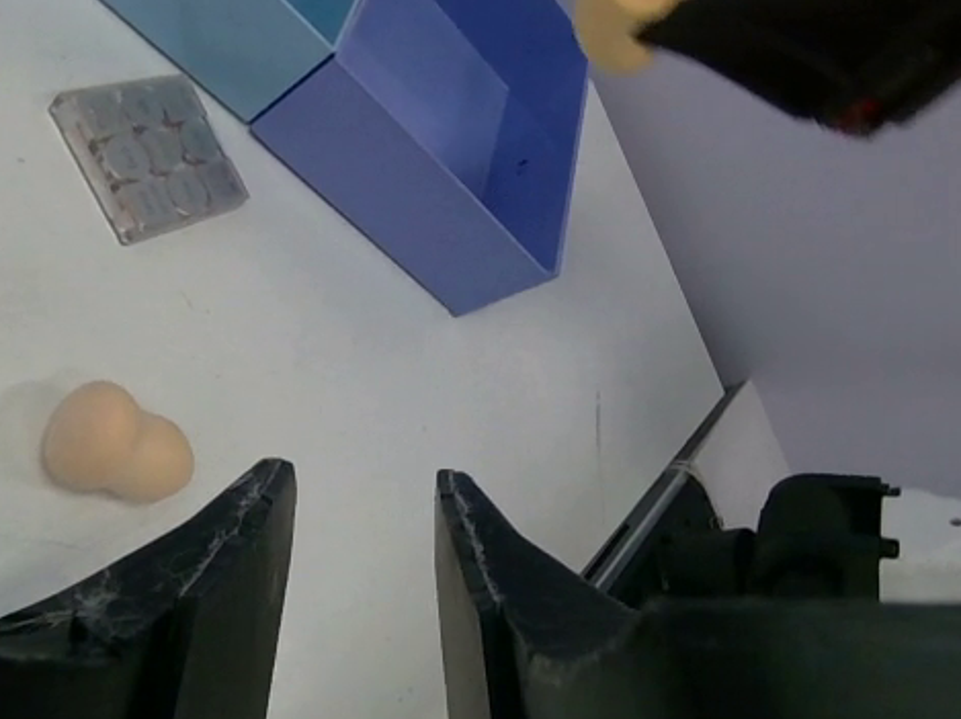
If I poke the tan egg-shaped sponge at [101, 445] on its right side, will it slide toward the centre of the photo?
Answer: no
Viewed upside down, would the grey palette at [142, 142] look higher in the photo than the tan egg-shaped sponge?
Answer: no
